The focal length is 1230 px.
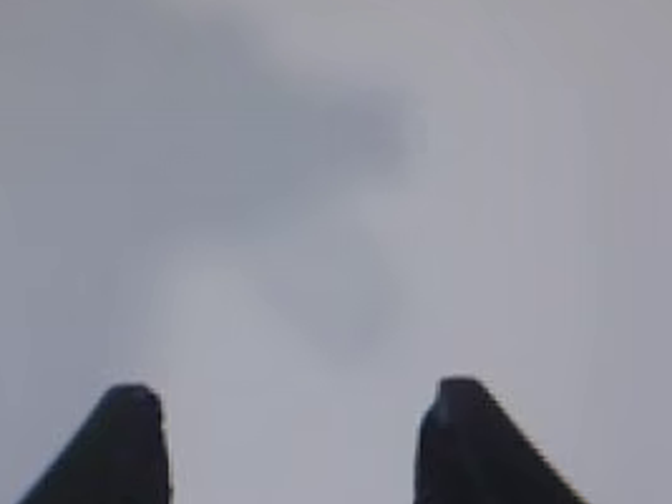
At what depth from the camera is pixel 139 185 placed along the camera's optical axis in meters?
0.354

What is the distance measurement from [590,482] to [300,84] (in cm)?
13.9

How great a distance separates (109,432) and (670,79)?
0.296 metres

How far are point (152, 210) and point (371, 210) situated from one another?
63 millimetres

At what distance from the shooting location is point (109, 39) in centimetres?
35.8

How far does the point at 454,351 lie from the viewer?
1.168 ft

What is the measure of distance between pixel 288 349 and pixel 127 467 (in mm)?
254

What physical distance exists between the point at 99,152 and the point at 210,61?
0.137 ft

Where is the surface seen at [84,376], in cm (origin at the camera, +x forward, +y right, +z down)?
(34.8, -7.1, 3.5)

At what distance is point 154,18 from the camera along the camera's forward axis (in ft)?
1.179

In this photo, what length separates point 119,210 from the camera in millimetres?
353

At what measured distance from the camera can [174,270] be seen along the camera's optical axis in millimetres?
353

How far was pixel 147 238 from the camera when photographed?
35.3cm

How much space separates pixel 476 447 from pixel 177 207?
0.848ft

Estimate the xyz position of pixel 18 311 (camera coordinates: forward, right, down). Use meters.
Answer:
(0.349, -0.089, 0.017)

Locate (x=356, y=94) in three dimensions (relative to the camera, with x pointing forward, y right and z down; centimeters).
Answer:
(36.1, 0.6, -4.6)

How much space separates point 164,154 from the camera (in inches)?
14.00

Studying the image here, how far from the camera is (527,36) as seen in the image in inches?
14.43
